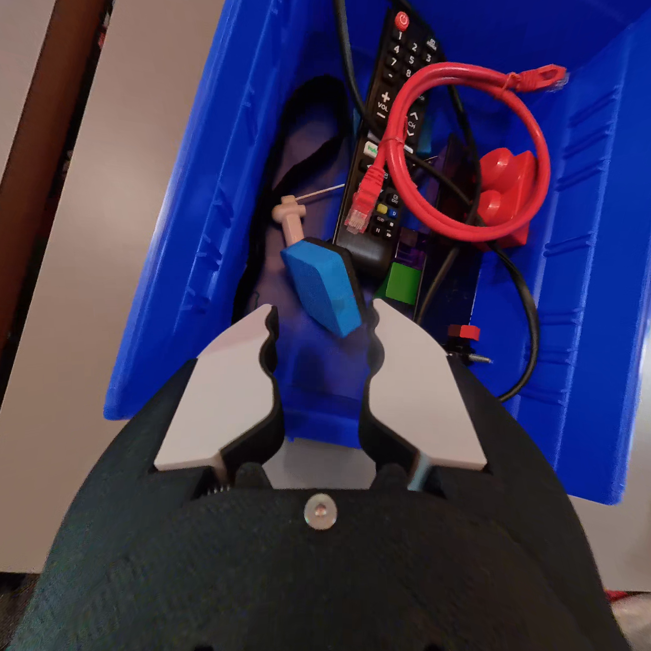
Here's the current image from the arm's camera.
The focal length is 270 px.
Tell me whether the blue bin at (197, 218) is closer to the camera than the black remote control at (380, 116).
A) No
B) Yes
B)
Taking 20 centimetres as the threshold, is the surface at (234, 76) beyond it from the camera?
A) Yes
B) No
B)
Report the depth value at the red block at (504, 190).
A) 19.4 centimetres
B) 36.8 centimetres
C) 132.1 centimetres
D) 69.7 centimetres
A)
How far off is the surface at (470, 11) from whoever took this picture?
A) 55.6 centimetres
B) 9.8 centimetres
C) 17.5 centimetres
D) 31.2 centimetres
C)
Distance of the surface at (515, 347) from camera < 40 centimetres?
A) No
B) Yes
B)
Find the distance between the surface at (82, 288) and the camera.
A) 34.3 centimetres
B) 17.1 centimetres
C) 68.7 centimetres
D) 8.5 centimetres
B)
